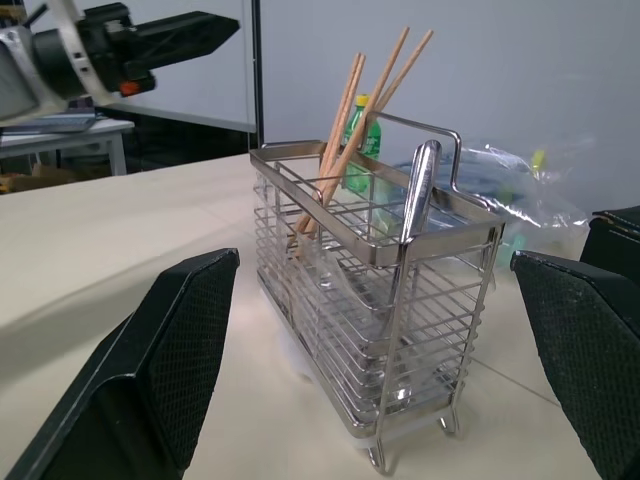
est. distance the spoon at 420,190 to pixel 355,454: 16.9 cm.
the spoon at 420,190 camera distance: 23.4 cm.
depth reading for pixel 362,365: 23.4 cm.
